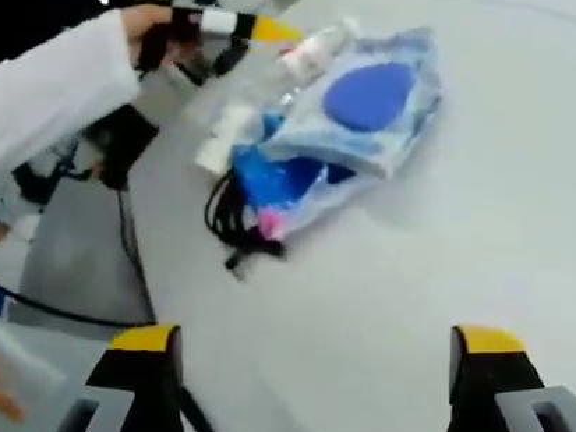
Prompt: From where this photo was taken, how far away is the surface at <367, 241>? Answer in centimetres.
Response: about 20.4 centimetres

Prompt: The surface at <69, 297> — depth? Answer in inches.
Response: about 11.4 inches

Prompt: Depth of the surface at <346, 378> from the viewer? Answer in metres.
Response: about 0.165 metres

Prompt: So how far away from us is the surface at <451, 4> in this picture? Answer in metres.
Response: about 0.279 metres

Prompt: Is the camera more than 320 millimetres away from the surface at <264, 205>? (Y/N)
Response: N

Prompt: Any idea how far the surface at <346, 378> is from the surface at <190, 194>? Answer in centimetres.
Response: about 30.7 centimetres

